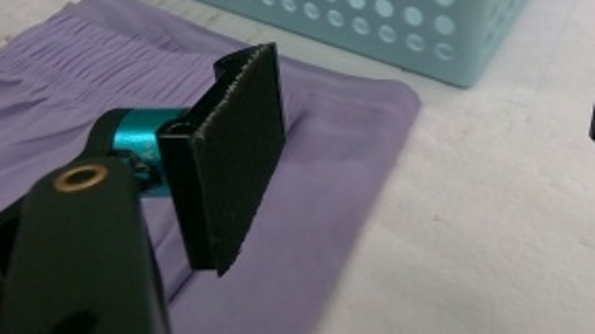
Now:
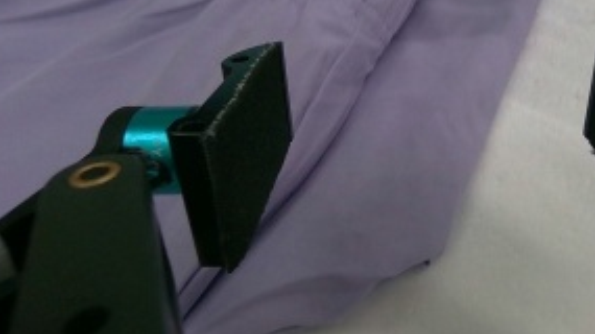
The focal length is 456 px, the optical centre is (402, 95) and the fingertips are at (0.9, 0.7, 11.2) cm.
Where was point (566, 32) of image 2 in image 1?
[435, 150]
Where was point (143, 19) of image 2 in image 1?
[14, 146]
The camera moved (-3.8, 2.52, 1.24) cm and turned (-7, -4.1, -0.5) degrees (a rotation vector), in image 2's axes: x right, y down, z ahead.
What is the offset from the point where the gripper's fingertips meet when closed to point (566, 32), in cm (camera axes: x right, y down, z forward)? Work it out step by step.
Same point in image 1: (435, 150)
Lens distortion: small
With the camera's turn undone = (435, 150) rotated by (7, 4.1, 0.5) degrees = (467, 95)
Parallax in x = 467 - 566 = -99 px
Pixels from centre = 467 - 402 = 65 px
Depth = (focal length · move right - pixels from centre · move ahead) / parallax = (456 · (-3.8) - 65 · 1.24) / (-99) = (-1732.8 - 80.6) / (-99) = -1813.4 / (-99) = 18.3 cm
Right of the camera = (x - centre x) · depth / focal length = (566 - 402) · 18.3 / 456 = 6.6 cm
Down from the camera = (y - centre y) · depth / focal length = (32 - 95) · 18.3 / 456 = -2.5 cm
From the fingertips = (right, down, depth) - fingertips = (6.6, -2.5, 18.3) - (0.9, 0.7, 11.2) = (5.7, -3.2, 7.1) cm
Between the fingers? no
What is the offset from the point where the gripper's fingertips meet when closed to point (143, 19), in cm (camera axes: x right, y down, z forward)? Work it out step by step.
Same point in image 1: (14, 146)
Lens distortion: small
With the camera's turn undone = (14, 146) rotated by (7, 4.1, 0.5) degrees = (69, 86)
Parallax in x = 69 - 143 = -74 px
Pixels from centre = 69 - 402 = -333 px
Depth = (focal length · move right - pixels from centre · move ahead) / parallax = (456 · (-3.8) - (-333) · 1.24) / (-74) = (-1732.8 - (-412.92)) / (-74) = -1319.88 / (-74) = 17.8 cm
Right of the camera = (x - centre x) · depth / focal length = (143 - 402) · 17.8 / 456 = -10.1 cm
Down from the camera = (y - centre y) · depth / focal length = (19 - 95) · 17.8 / 456 = -3.0 cm
From the fingertips = (right, down, depth) - fingertips = (-10.1, -3.0, 17.8) - (0.9, 0.7, 11.2) = (-11.0, -3.7, 6.6) cm
Between the fingers? no
